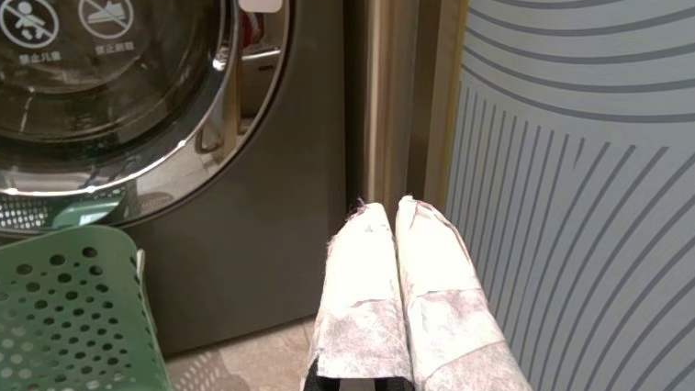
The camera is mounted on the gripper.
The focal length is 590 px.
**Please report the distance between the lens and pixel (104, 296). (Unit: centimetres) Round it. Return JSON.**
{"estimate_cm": 79}

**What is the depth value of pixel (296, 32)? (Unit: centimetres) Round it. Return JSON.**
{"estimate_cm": 70}

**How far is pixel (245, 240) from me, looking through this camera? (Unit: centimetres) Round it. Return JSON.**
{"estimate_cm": 85}

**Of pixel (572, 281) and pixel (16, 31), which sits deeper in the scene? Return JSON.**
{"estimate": "pixel (16, 31)"}

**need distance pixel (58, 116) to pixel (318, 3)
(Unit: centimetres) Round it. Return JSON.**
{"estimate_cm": 32}

